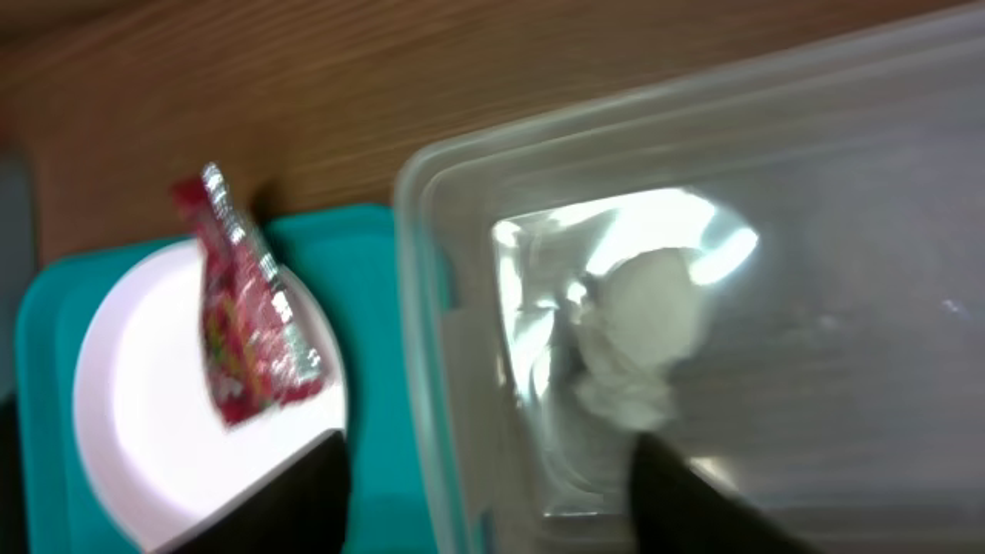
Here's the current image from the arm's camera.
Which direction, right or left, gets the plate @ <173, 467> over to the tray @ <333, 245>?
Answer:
right
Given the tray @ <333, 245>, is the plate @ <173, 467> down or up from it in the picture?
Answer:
down
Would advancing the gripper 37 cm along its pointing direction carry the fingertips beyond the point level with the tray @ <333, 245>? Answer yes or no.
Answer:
yes
